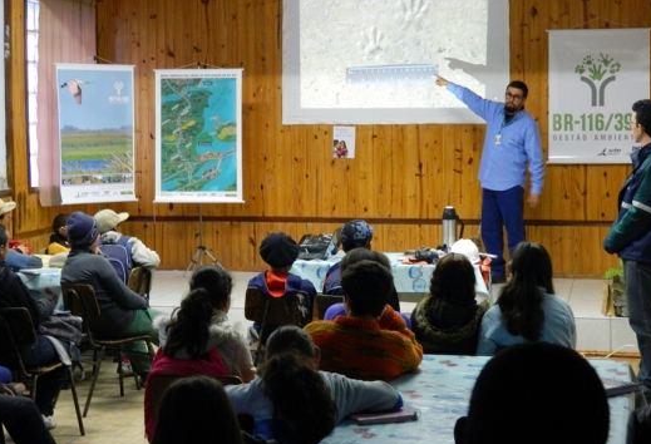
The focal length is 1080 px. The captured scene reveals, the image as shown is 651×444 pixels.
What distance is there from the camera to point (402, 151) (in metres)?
9.34

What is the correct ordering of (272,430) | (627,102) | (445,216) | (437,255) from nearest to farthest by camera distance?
(272,430) < (437,255) < (445,216) < (627,102)

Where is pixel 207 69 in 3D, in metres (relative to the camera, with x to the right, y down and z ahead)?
(-1.02, -1.31, 9.27)

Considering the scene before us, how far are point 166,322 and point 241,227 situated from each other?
18.9 feet

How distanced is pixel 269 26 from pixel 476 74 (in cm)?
186

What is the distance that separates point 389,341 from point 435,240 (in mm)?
5867

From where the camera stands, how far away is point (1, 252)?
480 cm

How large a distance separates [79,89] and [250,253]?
208 centimetres

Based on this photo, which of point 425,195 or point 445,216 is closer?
point 445,216

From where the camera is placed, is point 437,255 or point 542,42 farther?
point 542,42

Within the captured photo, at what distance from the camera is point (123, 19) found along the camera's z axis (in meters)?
9.73

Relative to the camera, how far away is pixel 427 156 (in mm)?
9300

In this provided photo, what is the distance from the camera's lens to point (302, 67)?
31.1 ft

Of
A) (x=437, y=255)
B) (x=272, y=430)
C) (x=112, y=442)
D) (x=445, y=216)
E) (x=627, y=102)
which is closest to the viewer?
(x=272, y=430)

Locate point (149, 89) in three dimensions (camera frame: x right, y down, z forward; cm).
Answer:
(-160, -120, 977)

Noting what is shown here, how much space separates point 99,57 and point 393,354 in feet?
22.7

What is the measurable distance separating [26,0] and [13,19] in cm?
30

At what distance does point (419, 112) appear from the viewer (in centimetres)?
928

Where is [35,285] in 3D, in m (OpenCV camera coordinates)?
(-1.57, 0.34, 5.83)

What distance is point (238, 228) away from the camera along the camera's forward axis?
381 inches

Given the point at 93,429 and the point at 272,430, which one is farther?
the point at 93,429

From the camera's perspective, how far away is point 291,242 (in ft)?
17.2

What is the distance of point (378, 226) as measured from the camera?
30.9 feet
